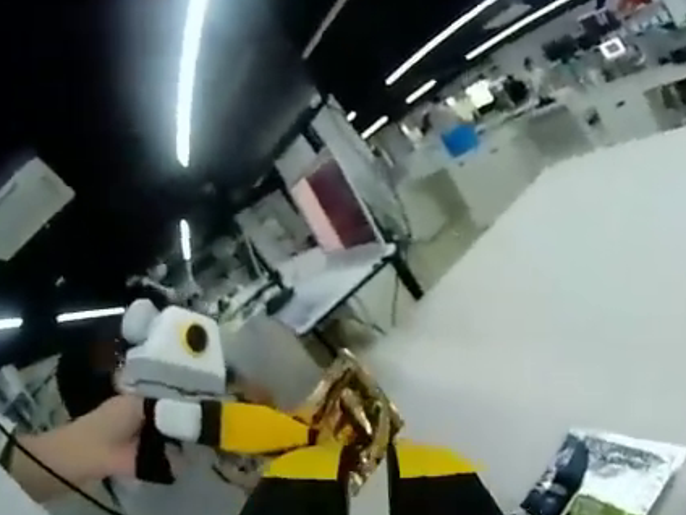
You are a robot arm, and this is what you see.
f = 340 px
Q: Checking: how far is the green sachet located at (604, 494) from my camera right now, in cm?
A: Around 15.3 cm
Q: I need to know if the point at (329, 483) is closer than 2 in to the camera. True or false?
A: False
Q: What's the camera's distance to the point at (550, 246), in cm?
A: Around 56.2 cm
